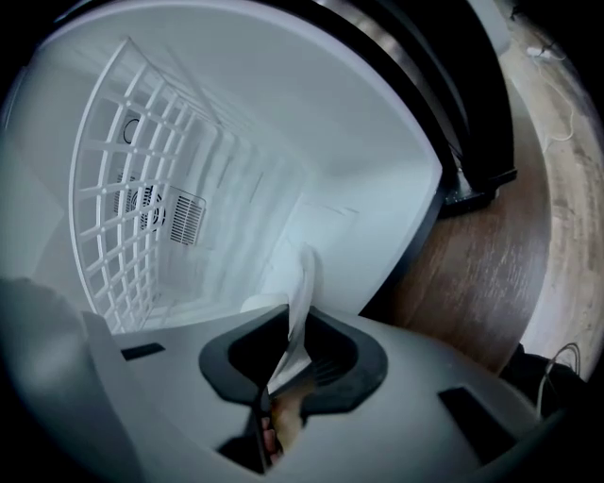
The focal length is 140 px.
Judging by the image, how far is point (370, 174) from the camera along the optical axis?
0.103 m

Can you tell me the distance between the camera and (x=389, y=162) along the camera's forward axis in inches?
3.22

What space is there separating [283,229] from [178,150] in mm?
218

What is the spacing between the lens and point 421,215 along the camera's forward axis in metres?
0.073

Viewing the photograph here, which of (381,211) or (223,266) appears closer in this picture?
(381,211)

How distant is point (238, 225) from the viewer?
24.9 centimetres

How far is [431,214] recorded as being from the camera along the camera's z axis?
77 millimetres

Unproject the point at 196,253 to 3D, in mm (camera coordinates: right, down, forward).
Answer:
(-205, 30, 245)

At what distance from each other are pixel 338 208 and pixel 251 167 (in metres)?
0.168

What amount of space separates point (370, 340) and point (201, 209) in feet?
0.930

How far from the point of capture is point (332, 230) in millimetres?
135

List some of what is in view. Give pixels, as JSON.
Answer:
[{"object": "white wire shelf", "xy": [124, 190]}]

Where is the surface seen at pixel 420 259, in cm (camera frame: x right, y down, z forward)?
(10.3, 1.9, 10.1)

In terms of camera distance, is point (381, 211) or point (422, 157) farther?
point (381, 211)

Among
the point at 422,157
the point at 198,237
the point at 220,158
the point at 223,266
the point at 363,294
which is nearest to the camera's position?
the point at 422,157

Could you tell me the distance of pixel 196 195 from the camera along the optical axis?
208 mm

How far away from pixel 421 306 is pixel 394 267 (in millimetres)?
51

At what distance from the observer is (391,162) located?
8.0cm
